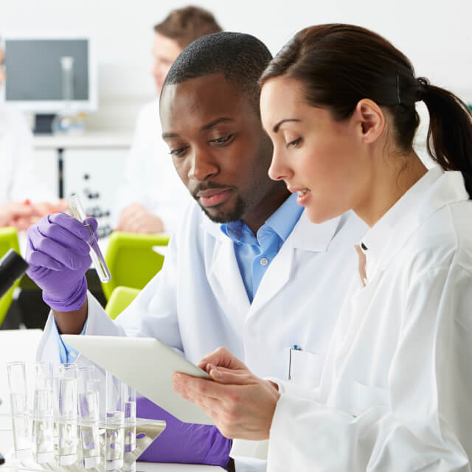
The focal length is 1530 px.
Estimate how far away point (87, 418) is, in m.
1.659
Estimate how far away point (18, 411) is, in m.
1.683
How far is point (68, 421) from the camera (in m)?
1.658
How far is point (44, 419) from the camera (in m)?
1.664
